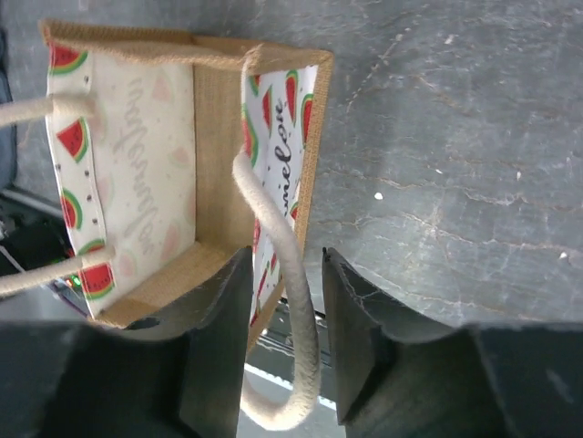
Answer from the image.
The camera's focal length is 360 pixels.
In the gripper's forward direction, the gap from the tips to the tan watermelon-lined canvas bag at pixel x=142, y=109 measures 6.5 inches.
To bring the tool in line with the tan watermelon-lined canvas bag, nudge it left.
